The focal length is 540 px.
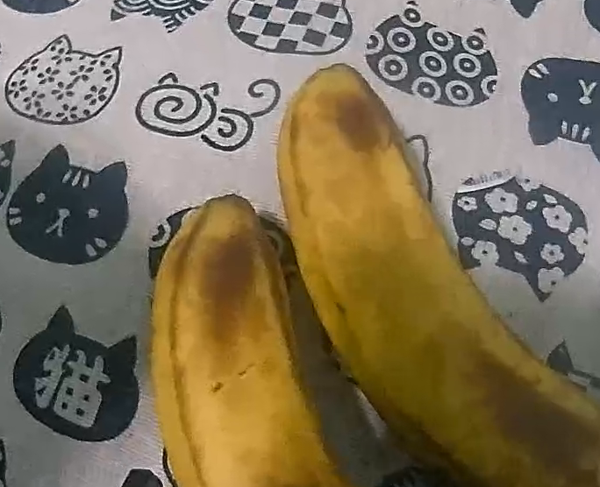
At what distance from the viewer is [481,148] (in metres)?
0.154

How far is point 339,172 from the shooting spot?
0.403ft

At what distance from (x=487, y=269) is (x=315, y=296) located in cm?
5.3

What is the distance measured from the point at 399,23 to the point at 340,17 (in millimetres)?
19

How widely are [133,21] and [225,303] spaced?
0.119 meters

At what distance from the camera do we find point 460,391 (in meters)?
0.103

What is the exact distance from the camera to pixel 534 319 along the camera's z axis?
0.138 meters

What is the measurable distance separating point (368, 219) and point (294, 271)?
2.9 cm

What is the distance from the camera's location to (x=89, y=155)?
15.9 centimetres

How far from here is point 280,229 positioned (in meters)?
0.147

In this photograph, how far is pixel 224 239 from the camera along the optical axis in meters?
0.122

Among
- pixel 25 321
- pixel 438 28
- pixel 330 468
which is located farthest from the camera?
pixel 438 28

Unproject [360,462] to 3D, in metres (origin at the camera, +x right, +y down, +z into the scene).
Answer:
(0.015, 0.054, 0.127)

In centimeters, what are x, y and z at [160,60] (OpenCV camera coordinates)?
(-4.5, -6.2, 16.9)

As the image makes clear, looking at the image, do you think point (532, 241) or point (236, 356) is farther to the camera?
point (532, 241)

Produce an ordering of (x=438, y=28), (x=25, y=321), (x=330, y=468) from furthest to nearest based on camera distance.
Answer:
(x=438, y=28), (x=25, y=321), (x=330, y=468)

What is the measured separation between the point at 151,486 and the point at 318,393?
4.8 cm

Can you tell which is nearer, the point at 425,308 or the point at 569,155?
the point at 425,308

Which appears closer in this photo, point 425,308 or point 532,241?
point 425,308

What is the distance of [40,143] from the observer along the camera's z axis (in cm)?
16.0

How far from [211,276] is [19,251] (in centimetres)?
7.3

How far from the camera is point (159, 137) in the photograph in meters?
0.160

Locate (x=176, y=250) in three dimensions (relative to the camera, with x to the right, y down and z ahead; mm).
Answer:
(-28, 1, 123)
